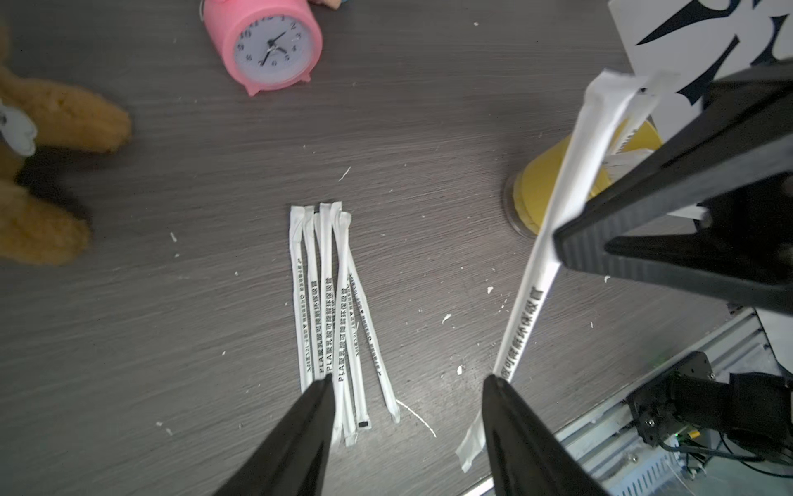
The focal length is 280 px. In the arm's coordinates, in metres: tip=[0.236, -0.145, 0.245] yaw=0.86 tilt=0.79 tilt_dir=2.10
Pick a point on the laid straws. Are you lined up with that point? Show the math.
Laid straws: pixel (324, 301)
Where the gripper would land if lowered vertically: (340, 344)
Gap right in the image ≈ -0.020 m
Gap up in the image ≈ 0.043 m
Image right, in the arm's axes = (cos(yaw), sin(yaw)) = (cos(0.86), sin(0.86)) = (0.652, 0.758)
Image up, in the arm's axes = (-sin(yaw), cos(yaw)) = (-0.758, 0.652)
Move = gap right · image right + gap up · image up = -0.020 · (0.652, 0.758) + 0.043 · (-0.758, 0.652) = (-0.046, 0.013) m
Target = tip + move = (0.236, -0.145) + (-0.046, 0.013) = (0.190, -0.132) m
Distance to move = √((-0.046)² + 0.013²) = 0.048 m
Lined up (within 0.02 m)? 0.048 ≥ 0.02, so no
